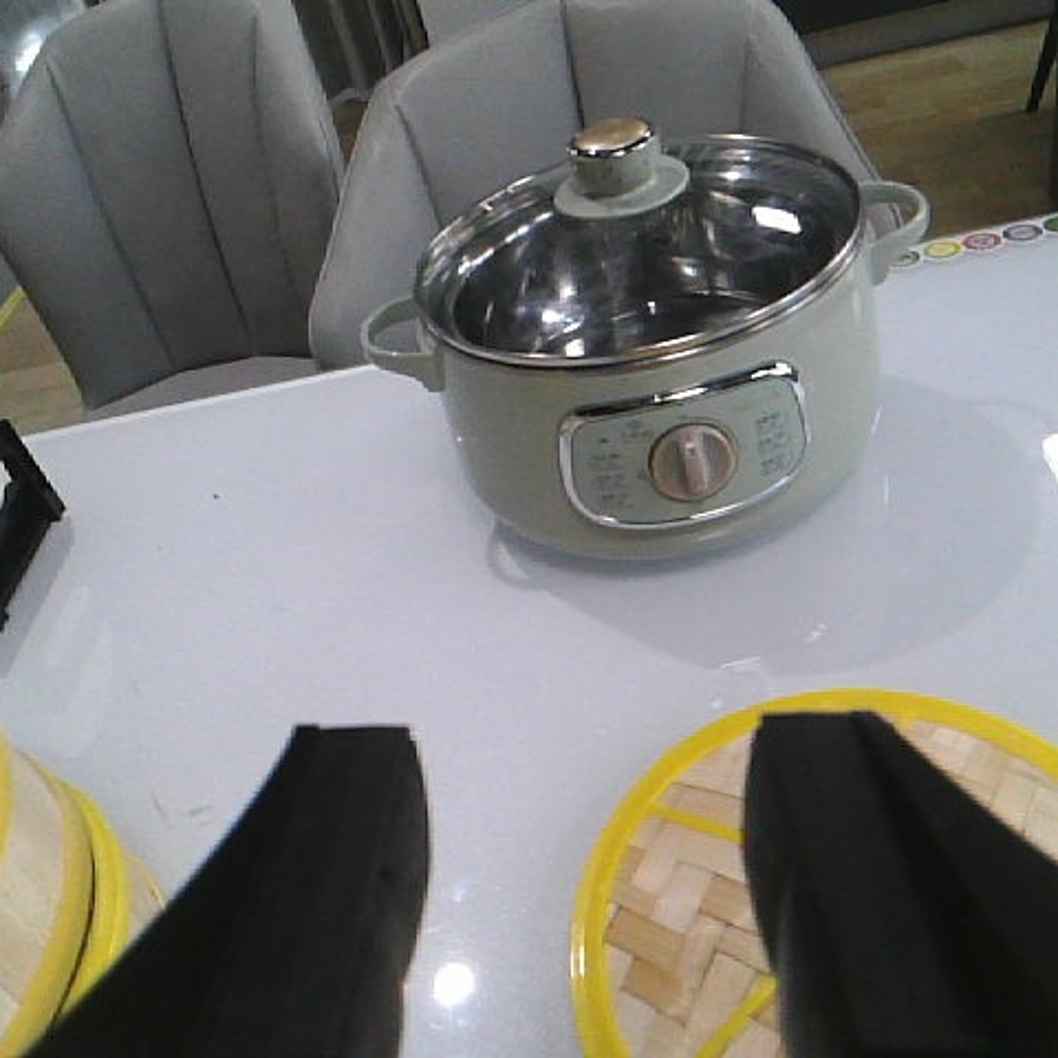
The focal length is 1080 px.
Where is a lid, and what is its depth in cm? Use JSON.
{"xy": [671, 214], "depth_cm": 54.6}
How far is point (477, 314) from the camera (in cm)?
55.5
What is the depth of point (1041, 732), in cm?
46.3
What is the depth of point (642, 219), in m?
0.545
